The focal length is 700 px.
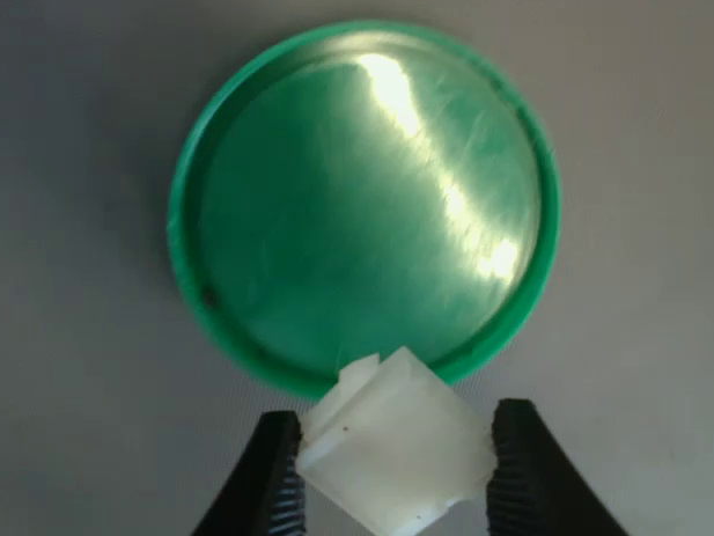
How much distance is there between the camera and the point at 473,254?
166 millimetres

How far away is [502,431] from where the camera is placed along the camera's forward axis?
0.368ft

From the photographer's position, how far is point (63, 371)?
0.561 ft

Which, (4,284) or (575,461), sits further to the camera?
(575,461)

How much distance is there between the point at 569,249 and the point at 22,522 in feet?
0.512

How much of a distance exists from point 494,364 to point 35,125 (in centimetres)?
12.1

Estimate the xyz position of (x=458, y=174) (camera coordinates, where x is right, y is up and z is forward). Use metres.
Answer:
(0.023, 0.021, 0.159)

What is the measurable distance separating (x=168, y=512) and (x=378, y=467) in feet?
0.310

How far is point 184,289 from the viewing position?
0.526 feet

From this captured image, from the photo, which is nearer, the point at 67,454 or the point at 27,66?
the point at 27,66

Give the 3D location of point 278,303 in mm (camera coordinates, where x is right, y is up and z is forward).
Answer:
(-19, -9, 166)

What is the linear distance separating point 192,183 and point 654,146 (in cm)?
10.6

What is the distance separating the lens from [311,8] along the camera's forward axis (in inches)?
5.80

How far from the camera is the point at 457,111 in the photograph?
15.4 cm

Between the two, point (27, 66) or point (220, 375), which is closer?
point (27, 66)

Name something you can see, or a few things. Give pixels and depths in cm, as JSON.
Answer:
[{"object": "green lid", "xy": [361, 197], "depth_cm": 15.9}, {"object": "white terminal", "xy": [396, 447], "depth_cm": 11.6}]

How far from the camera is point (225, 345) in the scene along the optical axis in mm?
167

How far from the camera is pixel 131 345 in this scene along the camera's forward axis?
0.170 m
